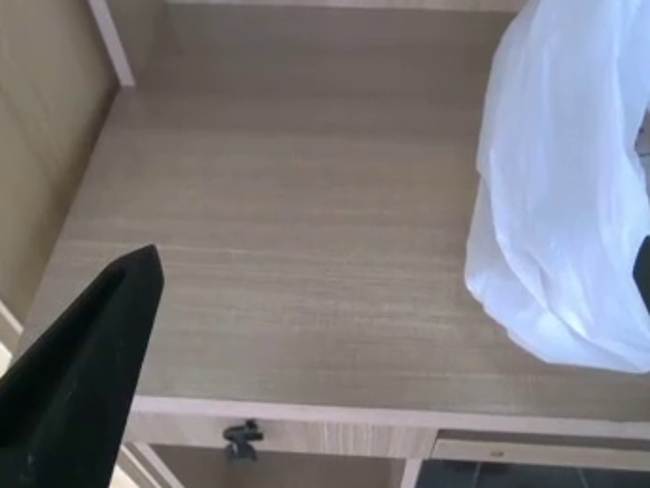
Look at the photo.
please estimate depth for the spot at (180,17)
Options: 67.3 cm | 36.8 cm
67.3 cm
Which of these two is further from the camera: the spot at (639,485), the spot at (322,131)?
Options: the spot at (639,485) | the spot at (322,131)
the spot at (639,485)
Along the viewing direction, how far away is the spot at (378,307)?
Options: 44.7 cm | 247.0 cm | 139.7 cm | 79.0 cm
44.7 cm
which is nearer, the spot at (513,426) or the spot at (327,437)
Options: the spot at (327,437) | the spot at (513,426)
the spot at (513,426)
If I'm looking through this camera, how far away is the spot at (184,157)?
Options: 54.4 cm | 23.4 cm | 35.7 cm
54.4 cm
